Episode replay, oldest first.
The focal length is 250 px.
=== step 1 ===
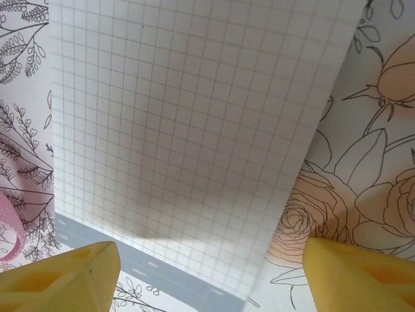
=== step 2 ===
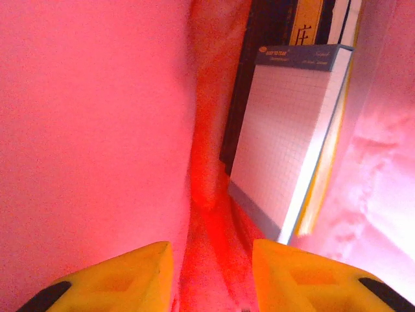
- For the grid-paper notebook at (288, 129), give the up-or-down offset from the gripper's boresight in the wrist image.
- up by 1.1 cm
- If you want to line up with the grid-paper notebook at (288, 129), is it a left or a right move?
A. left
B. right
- B.
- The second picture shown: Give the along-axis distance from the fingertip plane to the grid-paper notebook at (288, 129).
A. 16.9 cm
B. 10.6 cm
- B.
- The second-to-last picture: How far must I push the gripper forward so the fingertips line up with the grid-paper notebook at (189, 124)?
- 1.9 cm
